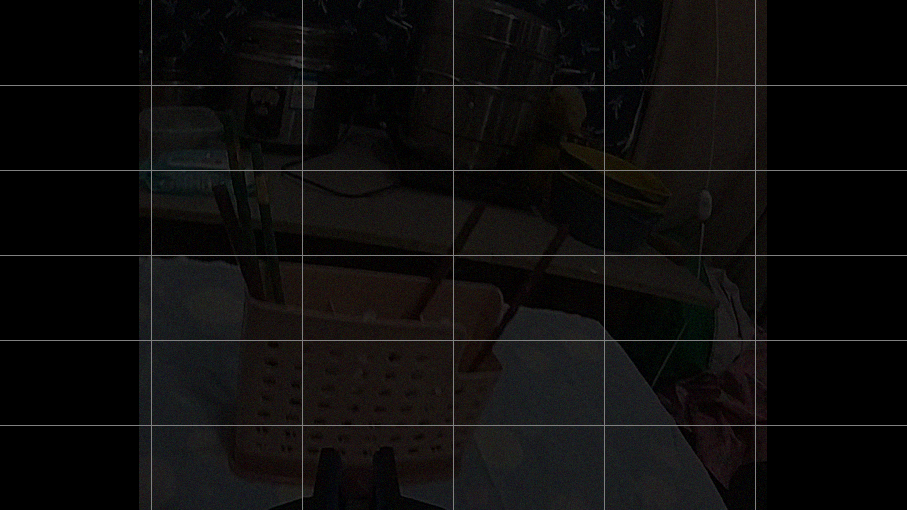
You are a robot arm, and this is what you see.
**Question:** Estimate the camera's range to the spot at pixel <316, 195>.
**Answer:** Around 0.803 meters

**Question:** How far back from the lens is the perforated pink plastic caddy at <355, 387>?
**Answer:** Around 0.318 meters

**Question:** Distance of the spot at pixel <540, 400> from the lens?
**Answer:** Around 0.521 meters

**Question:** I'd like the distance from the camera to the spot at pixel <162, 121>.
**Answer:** Around 0.795 meters

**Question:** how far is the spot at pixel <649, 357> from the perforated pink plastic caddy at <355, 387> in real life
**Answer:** Around 0.924 meters

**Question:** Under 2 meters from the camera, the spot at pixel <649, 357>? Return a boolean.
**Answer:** True

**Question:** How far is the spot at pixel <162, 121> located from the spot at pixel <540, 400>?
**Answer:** Around 0.766 meters

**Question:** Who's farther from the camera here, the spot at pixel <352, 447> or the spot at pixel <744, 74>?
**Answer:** The spot at pixel <744, 74>

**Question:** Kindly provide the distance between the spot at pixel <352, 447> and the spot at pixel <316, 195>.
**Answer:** Around 0.539 meters

